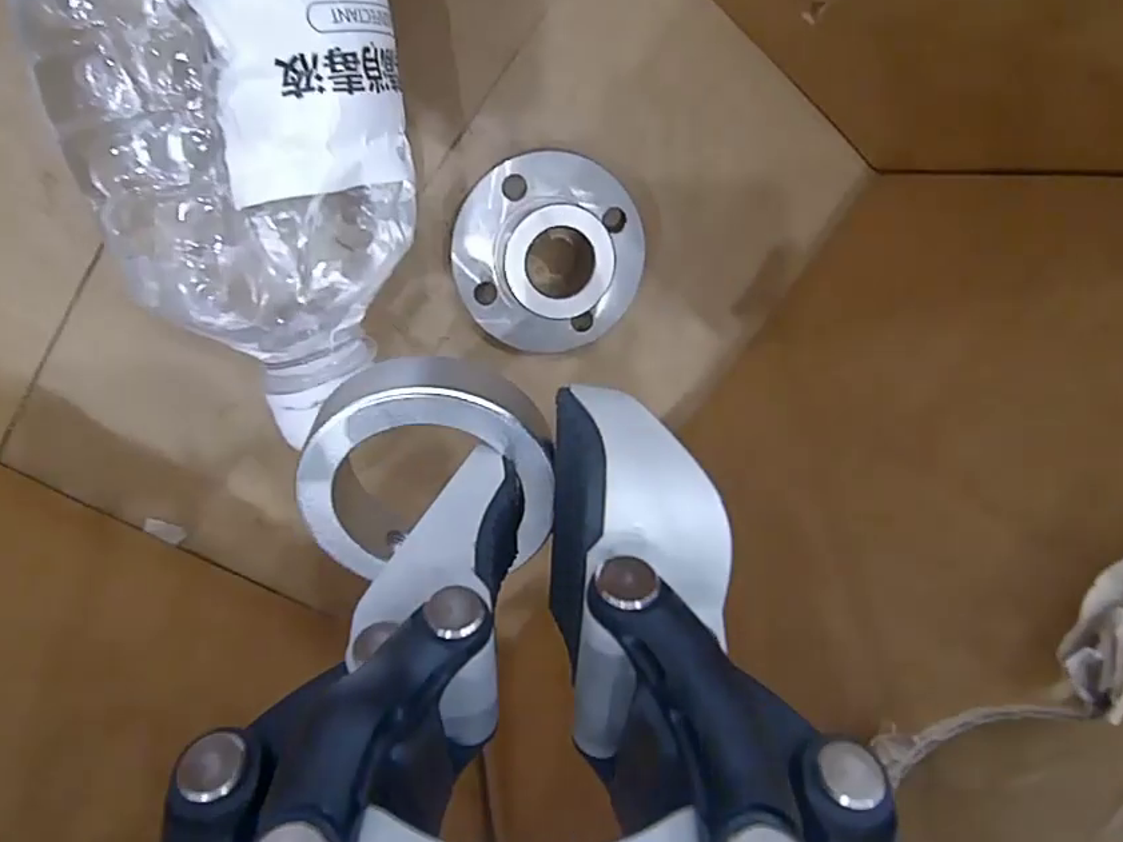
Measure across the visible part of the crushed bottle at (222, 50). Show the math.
Physical size ~ 7.6 cm
Edge pixels: (41, 92), (391, 11)
Size in the image = sqrt((391 - 41)**2 + (92 - 11)**2) = 359 px
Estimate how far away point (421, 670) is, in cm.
7.9
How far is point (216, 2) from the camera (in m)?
0.12
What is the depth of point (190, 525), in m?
0.21
